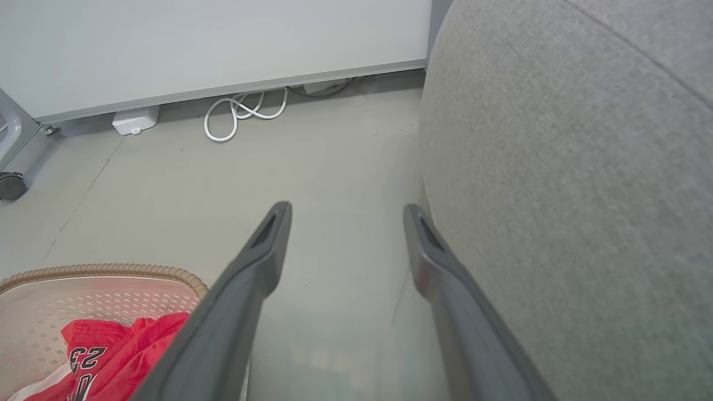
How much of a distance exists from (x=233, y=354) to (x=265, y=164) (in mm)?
544

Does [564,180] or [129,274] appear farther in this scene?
[129,274]

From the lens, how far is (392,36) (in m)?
0.557

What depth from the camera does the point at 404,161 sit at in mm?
543

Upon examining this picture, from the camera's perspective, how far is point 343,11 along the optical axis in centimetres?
51.2

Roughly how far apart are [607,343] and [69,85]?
901 mm

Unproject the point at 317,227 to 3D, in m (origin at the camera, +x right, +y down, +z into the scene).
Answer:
(-0.065, 0.045, 0.473)

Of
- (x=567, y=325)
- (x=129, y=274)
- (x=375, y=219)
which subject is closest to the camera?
(x=567, y=325)

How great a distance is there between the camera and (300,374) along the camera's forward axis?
0.350 m

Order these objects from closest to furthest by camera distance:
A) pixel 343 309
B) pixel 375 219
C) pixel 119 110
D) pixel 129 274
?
pixel 129 274, pixel 343 309, pixel 375 219, pixel 119 110

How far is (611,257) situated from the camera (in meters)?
0.098

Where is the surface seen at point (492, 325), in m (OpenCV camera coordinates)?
(0.030, 0.027, 0.063)

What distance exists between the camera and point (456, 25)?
23.1cm

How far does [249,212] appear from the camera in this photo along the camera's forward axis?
50.4 centimetres

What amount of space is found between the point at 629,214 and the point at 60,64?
87.1cm

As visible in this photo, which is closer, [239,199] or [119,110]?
[239,199]

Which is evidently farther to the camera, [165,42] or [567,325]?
[165,42]

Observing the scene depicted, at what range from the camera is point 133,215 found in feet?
1.713

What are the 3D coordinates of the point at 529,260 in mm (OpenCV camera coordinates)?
(83, 29, 137)

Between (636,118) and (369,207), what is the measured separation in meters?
0.399

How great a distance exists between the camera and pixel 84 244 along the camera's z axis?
1.608ft

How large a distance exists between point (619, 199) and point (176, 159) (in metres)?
0.707

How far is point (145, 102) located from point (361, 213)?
56.4cm
